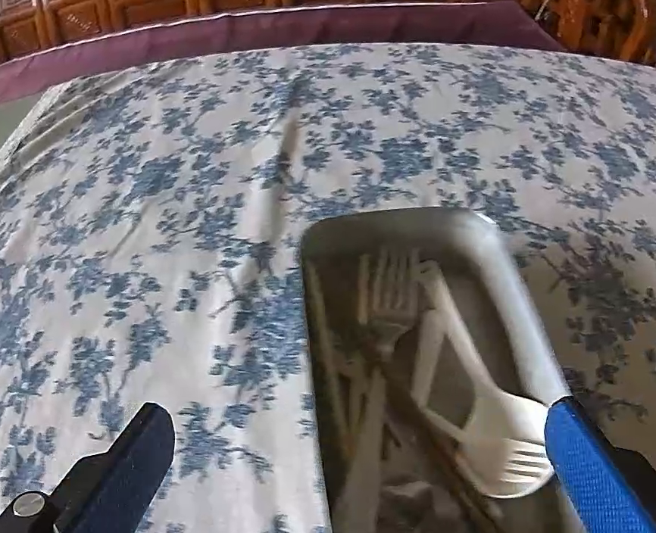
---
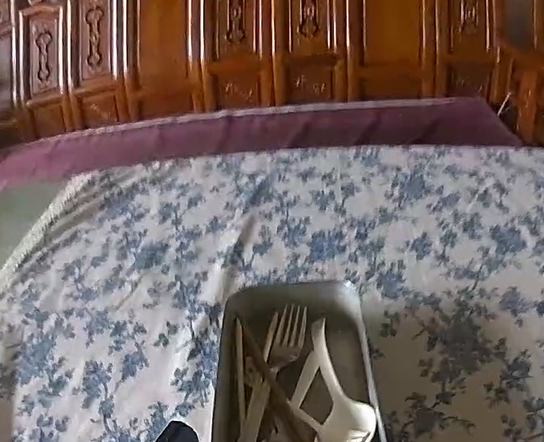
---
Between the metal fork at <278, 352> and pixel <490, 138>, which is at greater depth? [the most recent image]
pixel <490, 138>

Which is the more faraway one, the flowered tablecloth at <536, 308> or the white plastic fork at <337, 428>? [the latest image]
flowered tablecloth

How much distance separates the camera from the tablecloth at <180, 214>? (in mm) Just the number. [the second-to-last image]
370

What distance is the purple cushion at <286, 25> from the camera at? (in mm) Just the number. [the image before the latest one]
953

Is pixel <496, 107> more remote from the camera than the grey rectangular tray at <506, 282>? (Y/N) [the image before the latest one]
Y

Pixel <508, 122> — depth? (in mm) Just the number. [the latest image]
1119

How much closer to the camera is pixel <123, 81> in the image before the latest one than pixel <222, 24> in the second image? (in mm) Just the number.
780

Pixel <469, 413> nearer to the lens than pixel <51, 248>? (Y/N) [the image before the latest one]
Y

